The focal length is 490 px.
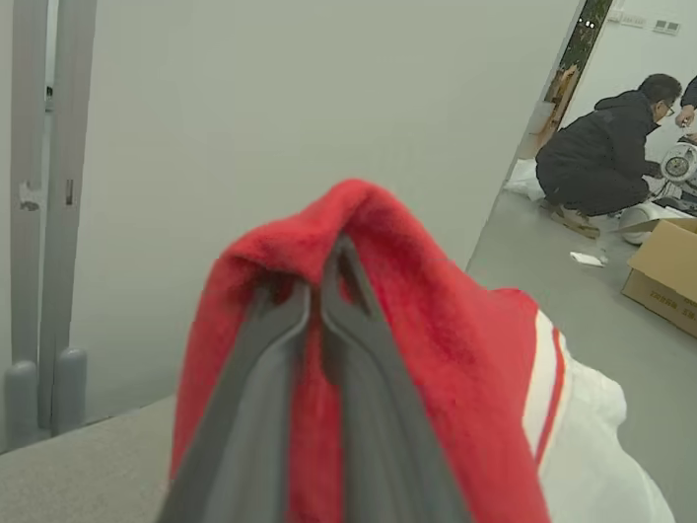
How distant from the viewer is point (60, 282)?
1.973 ft

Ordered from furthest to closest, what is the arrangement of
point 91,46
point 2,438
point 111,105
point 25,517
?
point 2,438
point 111,105
point 91,46
point 25,517

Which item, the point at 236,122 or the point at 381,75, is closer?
the point at 236,122

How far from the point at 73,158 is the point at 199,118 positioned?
16.9 centimetres

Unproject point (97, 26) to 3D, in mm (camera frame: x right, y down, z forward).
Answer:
(-274, -258, 477)

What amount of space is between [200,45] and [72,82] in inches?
6.35

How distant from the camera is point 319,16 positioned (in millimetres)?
662

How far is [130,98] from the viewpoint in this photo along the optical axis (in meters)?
0.54

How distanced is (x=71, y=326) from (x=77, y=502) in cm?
34.0

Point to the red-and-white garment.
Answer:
[445, 354]

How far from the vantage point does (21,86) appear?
459 millimetres

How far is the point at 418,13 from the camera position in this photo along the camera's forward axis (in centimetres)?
72.1

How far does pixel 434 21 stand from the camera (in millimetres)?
726

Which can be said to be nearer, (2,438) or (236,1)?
(236,1)

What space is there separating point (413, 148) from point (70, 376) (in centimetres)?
66.8

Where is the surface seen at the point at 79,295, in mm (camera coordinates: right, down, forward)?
(-369, 48, 629)

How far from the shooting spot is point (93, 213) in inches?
22.99

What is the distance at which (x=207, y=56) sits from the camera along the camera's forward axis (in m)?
0.58
